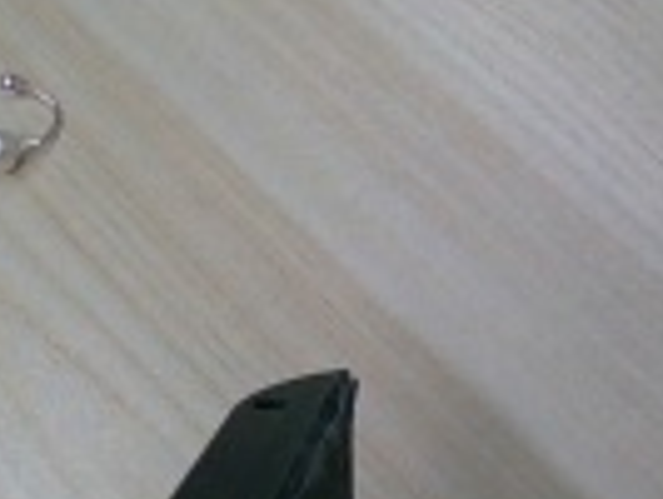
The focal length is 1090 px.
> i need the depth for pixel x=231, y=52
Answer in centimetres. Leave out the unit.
16.2
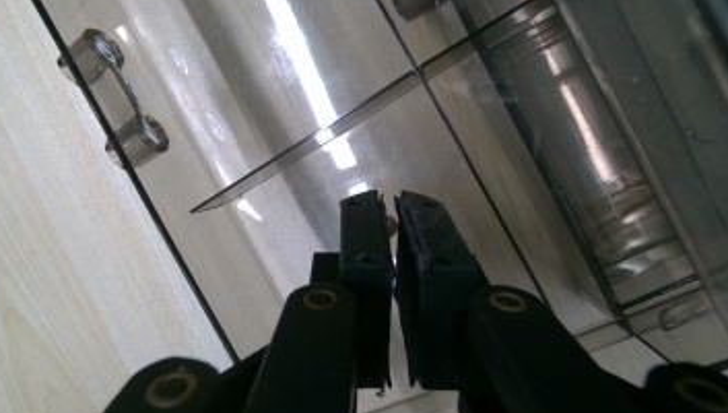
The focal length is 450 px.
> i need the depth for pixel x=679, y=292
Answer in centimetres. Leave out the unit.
14.0
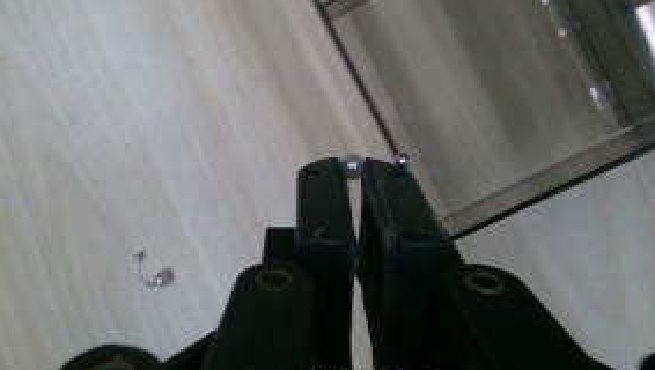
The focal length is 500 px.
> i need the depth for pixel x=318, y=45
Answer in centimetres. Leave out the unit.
18.4
